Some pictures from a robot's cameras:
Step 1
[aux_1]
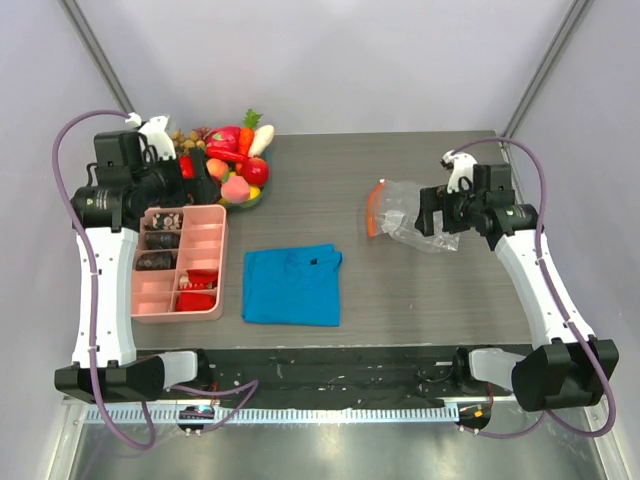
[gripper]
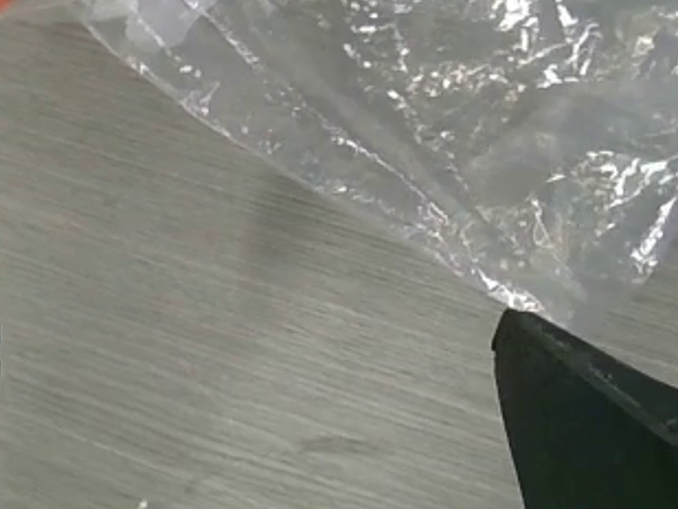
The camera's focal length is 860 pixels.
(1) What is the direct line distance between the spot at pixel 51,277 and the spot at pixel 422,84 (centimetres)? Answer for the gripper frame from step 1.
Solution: 16.6 cm
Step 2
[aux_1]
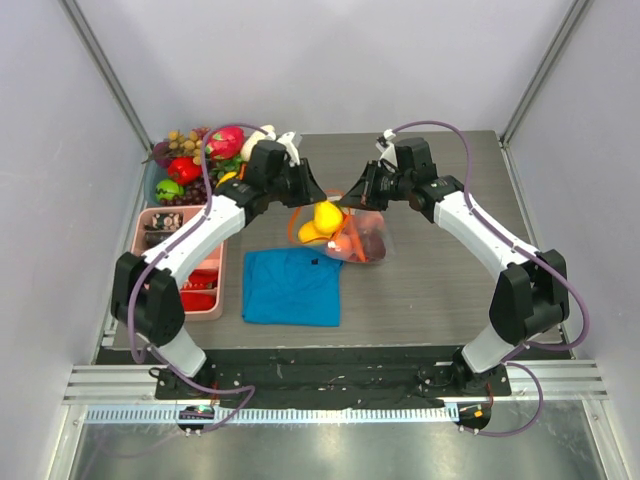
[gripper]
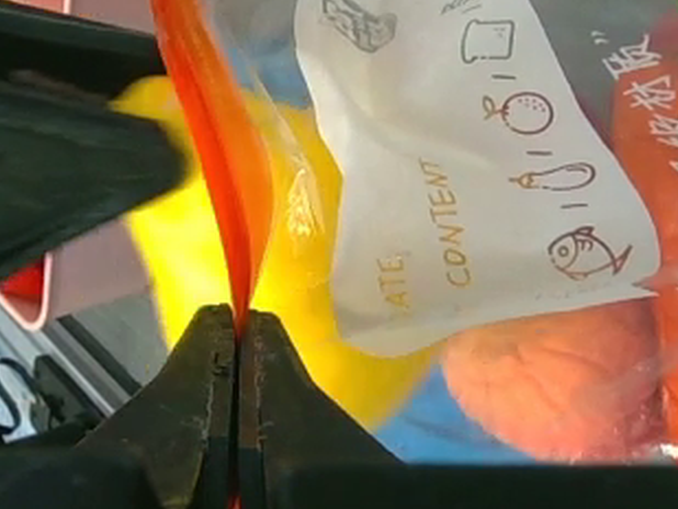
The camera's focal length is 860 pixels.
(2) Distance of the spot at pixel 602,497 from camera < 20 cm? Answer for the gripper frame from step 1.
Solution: yes
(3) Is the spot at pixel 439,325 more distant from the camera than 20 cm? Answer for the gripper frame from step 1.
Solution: yes
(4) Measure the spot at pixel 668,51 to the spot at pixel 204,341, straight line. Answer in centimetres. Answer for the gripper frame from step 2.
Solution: 20.9 cm
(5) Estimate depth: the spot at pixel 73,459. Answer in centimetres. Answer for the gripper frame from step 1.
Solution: 35.0 cm
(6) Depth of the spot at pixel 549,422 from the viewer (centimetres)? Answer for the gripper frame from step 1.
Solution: 12.4 cm
